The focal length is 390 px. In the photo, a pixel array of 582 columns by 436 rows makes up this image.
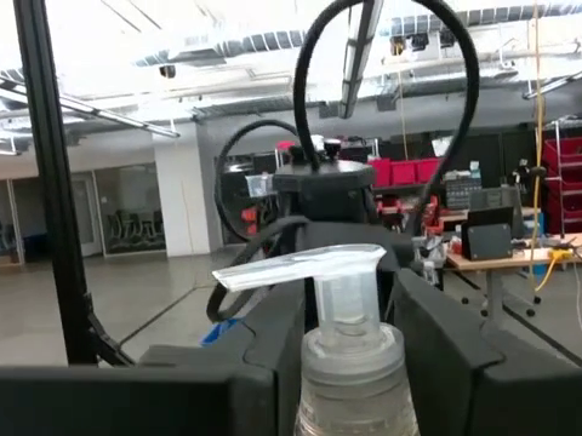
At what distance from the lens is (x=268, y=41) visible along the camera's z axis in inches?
154.30

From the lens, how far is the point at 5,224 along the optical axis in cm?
552.6

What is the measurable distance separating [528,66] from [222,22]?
3700 mm

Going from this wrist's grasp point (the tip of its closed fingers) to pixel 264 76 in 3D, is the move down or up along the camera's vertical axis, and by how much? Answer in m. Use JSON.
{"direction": "up", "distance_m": 1.777}

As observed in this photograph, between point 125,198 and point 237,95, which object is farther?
point 125,198

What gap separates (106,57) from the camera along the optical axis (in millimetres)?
4031

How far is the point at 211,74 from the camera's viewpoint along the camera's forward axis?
15.992 feet

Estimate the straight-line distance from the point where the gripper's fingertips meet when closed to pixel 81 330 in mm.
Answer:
659

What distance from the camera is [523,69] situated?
471.2cm

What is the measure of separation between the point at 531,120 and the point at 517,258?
3.656m

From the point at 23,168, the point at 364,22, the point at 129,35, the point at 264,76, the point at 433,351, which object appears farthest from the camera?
the point at 23,168

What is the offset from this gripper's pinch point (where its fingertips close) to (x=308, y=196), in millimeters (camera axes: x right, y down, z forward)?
(-4, -32, 126)

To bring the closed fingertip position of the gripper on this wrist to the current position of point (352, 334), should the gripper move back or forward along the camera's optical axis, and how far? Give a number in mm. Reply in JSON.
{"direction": "back", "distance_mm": 21}

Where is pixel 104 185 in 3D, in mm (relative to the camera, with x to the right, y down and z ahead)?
(-2750, -474, 5872)

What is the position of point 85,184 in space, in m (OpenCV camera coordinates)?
(-2.998, -0.485, 5.800)

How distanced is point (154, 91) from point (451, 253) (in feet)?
13.307

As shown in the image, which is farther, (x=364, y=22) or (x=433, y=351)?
(x=364, y=22)

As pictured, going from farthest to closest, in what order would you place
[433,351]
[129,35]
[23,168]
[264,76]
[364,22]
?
[23,168], [264,76], [129,35], [364,22], [433,351]

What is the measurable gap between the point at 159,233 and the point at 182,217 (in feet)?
1.370

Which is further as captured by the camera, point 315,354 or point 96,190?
point 96,190

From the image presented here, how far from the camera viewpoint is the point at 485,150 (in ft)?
15.787

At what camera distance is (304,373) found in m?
0.087

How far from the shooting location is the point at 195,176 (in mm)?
5883

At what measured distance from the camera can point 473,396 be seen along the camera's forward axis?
59 millimetres

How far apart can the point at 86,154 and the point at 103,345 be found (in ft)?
19.422

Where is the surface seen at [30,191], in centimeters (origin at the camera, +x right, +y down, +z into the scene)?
(-365.7, -36.5, 560.0)

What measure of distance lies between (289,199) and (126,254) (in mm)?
6317
